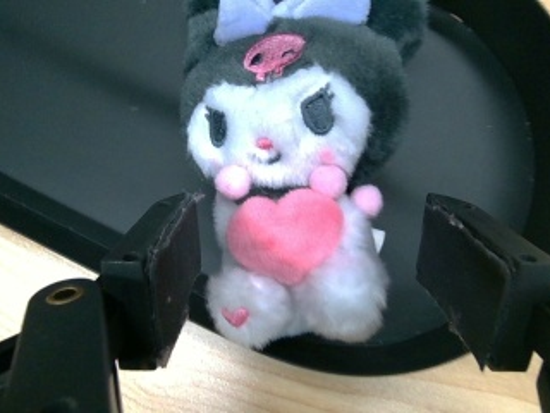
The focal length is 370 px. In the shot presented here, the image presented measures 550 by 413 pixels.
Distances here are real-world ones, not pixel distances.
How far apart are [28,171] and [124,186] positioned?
0.042 meters

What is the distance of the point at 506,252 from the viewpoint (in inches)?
2.74

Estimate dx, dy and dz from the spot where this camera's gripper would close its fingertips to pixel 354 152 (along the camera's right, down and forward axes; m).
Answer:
(0.012, -0.022, -0.008)

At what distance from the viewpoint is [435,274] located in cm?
9.3

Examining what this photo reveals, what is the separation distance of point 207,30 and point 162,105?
45 millimetres

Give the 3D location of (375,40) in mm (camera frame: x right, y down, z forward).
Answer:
(28, -47, 105)

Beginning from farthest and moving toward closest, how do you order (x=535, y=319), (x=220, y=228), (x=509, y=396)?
(x=509, y=396) → (x=220, y=228) → (x=535, y=319)

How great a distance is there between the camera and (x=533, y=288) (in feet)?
0.220

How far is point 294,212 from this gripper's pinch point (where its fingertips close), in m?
0.016

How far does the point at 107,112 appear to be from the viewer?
0.157 m

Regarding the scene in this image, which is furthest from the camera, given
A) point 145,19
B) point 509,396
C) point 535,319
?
point 145,19

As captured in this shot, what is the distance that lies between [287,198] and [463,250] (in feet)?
0.146

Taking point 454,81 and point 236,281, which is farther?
point 454,81

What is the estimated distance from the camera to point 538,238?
0.433 feet

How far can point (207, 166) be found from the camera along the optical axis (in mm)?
106

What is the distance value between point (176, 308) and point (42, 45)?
0.145 metres

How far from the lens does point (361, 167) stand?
10.9 cm

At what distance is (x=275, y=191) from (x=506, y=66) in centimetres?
11.4

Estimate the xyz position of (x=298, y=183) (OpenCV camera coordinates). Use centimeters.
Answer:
(0.7, -0.6, 10.5)

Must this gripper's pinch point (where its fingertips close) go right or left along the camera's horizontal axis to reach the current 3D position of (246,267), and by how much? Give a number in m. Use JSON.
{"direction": "left", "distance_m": 0.018}

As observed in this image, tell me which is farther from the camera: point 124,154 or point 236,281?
point 124,154

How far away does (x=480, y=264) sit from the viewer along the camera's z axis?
0.247ft

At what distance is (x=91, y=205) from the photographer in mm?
153

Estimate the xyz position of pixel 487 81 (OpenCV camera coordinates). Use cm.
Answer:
(8.6, -5.1, 15.0)

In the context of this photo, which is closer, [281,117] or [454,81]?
[281,117]

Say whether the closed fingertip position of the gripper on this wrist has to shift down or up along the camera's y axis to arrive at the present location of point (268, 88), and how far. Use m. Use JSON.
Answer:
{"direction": "up", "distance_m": 0.040}

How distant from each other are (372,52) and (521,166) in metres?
0.087
